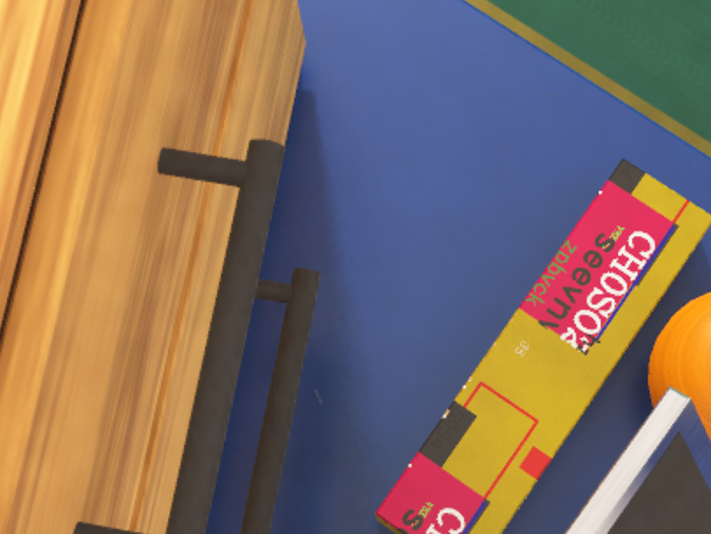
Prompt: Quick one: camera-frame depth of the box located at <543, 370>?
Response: 0.65 m.

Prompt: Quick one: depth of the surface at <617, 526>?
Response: 0.48 m.

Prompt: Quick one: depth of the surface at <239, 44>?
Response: 0.56 m.

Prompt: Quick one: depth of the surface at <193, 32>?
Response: 0.47 m.

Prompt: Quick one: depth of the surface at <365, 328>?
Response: 0.69 m.

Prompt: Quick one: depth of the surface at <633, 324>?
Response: 0.65 m.

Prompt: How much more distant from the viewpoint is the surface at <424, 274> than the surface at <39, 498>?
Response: 0.31 m.

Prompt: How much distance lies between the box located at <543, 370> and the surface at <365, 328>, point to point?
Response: 0.09 m.

